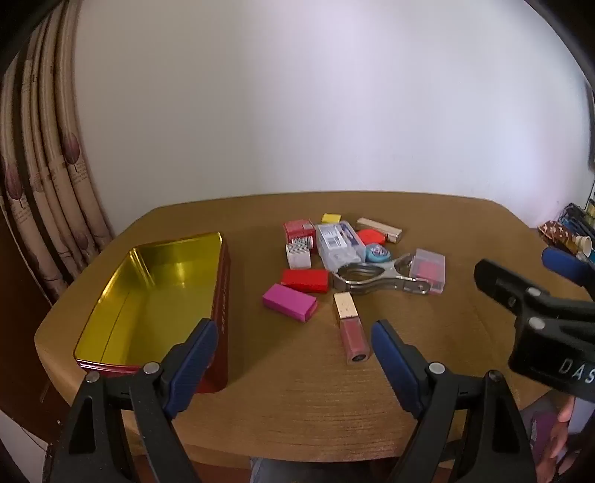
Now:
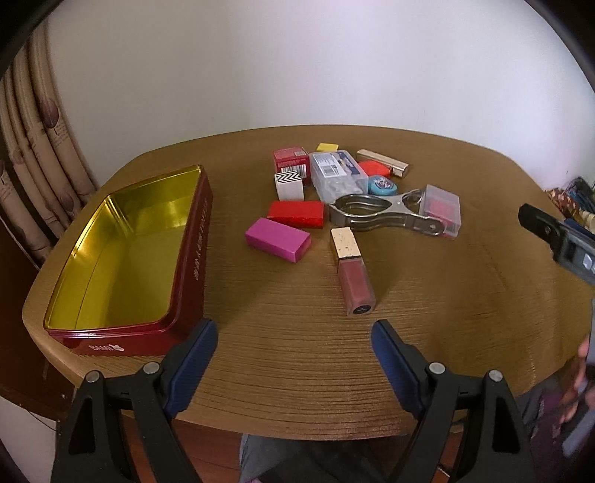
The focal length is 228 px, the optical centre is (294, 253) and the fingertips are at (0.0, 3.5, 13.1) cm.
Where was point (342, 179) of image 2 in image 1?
[343, 249]
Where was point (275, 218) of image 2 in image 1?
[287, 284]
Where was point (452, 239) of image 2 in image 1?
[438, 295]
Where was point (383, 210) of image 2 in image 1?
[378, 275]
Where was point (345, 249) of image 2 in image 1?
[345, 310]
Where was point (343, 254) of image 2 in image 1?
[343, 315]
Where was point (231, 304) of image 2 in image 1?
[250, 357]
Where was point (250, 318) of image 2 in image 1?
[266, 368]
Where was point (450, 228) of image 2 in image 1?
[435, 286]
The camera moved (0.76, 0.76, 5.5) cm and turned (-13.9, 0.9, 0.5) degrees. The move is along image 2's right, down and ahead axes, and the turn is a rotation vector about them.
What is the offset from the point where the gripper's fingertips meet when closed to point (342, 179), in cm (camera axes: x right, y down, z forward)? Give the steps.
In image 1: (343, 249)
Lens distortion: too large to triangulate
Depth ≈ 28.8 cm
Right of the camera ≈ 6.4 cm
Down from the camera ≈ -10.0 cm
From the fingertips = (right, down, depth) - fingertips = (6.4, -10.0, 28.8) - (0.0, 3.5, 13.1) = (6.4, -13.5, 15.7) cm
Between the fingers? no
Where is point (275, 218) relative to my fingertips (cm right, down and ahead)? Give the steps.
In image 1: (287, 284)
Lens distortion: too large to triangulate
Depth ≈ 27.6 cm
Right of the camera ≈ -2.3 cm
Down from the camera ≈ -4.4 cm
From the fingertips = (right, down, depth) - fingertips = (-2.3, -4.4, 27.6) - (0.0, 3.5, 13.1) = (-2.3, -7.9, 14.5) cm
Between the fingers? no
